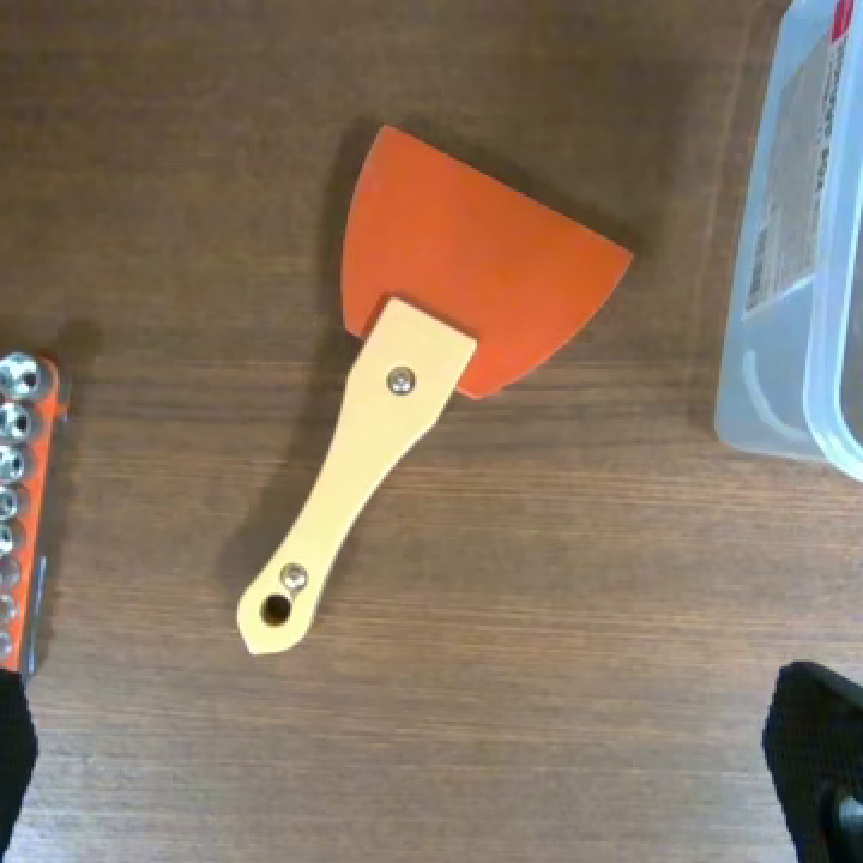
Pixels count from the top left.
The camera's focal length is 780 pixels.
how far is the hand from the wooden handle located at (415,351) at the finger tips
18 centimeters
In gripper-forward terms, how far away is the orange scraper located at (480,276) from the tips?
19 centimeters
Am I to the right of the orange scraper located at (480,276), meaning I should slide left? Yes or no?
no
